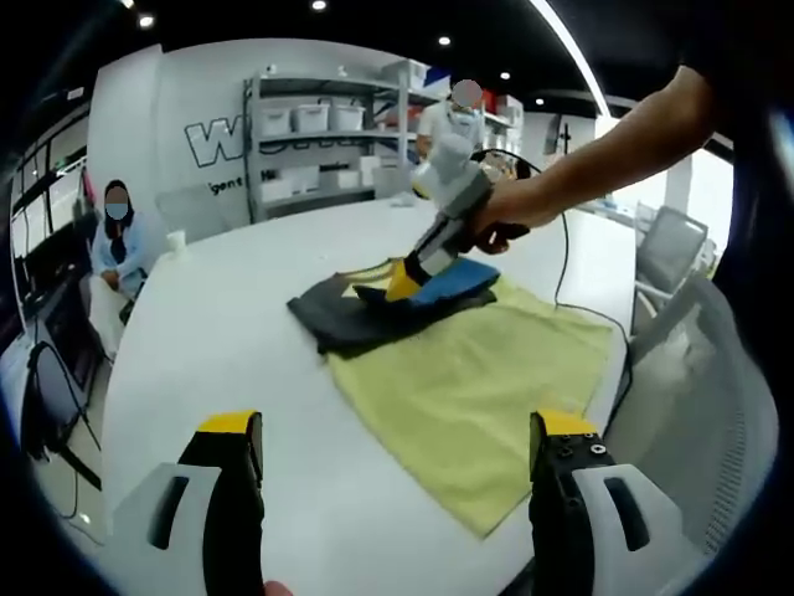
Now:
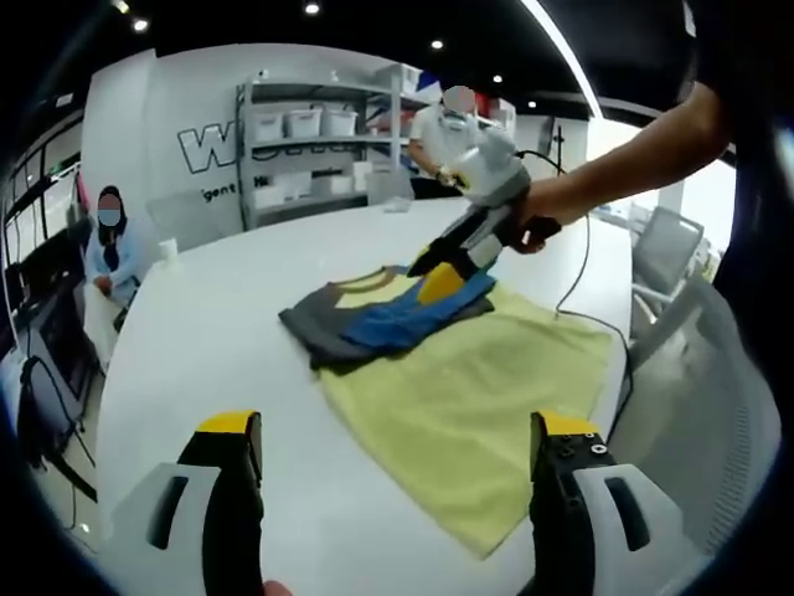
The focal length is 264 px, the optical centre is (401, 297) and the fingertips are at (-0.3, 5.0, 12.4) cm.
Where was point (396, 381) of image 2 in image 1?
[401, 367]
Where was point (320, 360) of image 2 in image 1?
[327, 345]
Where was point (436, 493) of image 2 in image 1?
[438, 473]
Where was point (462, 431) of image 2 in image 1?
[463, 414]
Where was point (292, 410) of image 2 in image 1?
[299, 395]
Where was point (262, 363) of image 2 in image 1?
[270, 351]
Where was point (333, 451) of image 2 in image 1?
[338, 434]
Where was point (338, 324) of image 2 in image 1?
[344, 312]
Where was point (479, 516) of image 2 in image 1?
[479, 497]
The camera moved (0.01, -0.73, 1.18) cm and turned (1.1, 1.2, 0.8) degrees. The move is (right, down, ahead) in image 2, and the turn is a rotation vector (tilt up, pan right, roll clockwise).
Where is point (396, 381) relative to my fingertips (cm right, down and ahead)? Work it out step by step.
Match in image 1: (401, 367)
Lens distortion: small
Corrected for the turn = (401, 367) rotated by (-1.1, -1.2, -0.8) degrees = (396, 372)
Parallax in y = 372 - 381 = -9 px, too small to triangulate
Depth by eye ≈ 26.8 cm
Right of the camera ≈ -0.6 cm
Down from the camera ≈ 8.9 cm
Offset = (right, down, depth) - fingertips = (-0.6, 8.9, 26.8) - (-0.3, 5.0, 12.4) = (-0.3, 3.9, 14.4) cm
Is that point where the fingertips would close? no
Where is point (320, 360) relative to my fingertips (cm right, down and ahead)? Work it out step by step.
Match in image 1: (327, 345)
Lens distortion: small
Corrected for the turn = (327, 345) rotated by (-1.1, -1.2, -0.8) degrees = (321, 352)
Parallax in y = 352 - 360 = -8 px, too small to triangulate
Depth by eye ≈ 27.0 cm
Right of the camera ≈ -8.8 cm
Down from the camera ≈ 6.8 cm
Offset = (right, down, depth) - fingertips = (-8.8, 6.8, 27.0) - (-0.3, 5.0, 12.4) = (-8.5, 1.8, 14.6) cm
Is that point where the fingertips would close? no
